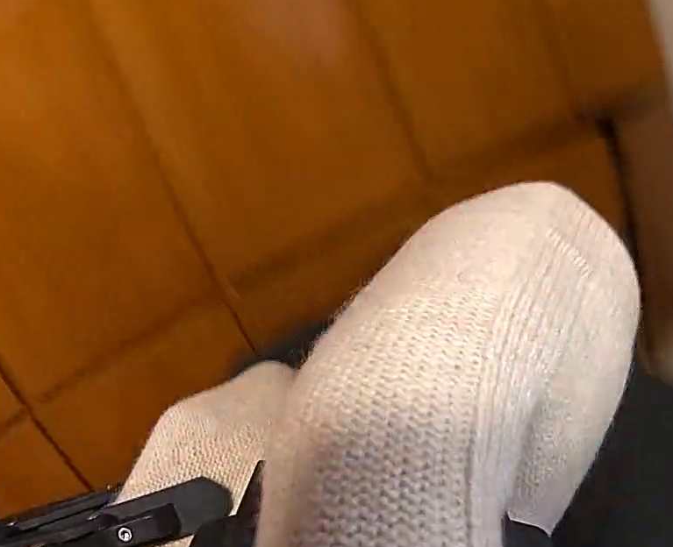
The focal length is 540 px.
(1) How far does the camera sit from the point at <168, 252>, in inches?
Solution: ~31.6 in
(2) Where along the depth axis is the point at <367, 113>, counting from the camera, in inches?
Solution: ~33.7 in
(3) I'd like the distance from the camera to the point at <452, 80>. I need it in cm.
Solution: ~89.3 cm
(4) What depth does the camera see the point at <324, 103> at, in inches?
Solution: ~32.7 in
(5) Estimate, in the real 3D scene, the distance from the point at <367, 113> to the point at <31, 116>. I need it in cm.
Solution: ~52.6 cm
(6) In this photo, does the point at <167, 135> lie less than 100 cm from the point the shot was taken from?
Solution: yes
